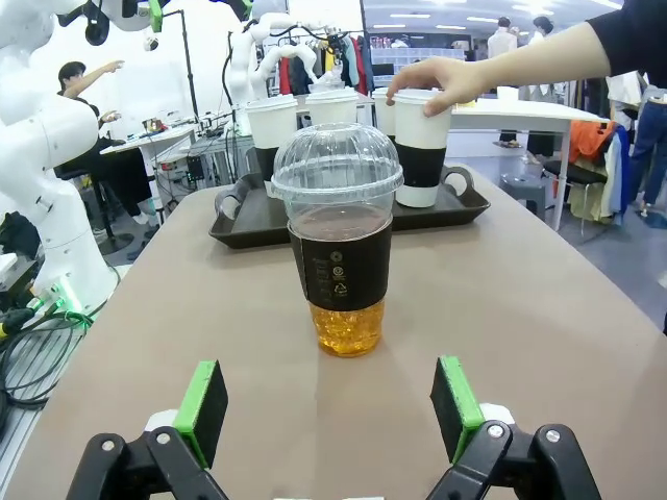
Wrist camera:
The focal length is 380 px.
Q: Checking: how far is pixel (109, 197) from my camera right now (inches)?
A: About 113.5 in.
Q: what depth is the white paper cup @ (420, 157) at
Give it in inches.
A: I'd estimate 19.3 in.
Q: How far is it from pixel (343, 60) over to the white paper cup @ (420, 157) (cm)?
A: Somewhere around 359.4 cm.
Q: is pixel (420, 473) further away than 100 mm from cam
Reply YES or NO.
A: YES
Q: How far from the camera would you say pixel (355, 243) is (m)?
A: 0.243 m.
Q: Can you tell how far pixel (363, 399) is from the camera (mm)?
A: Looks like 265 mm.
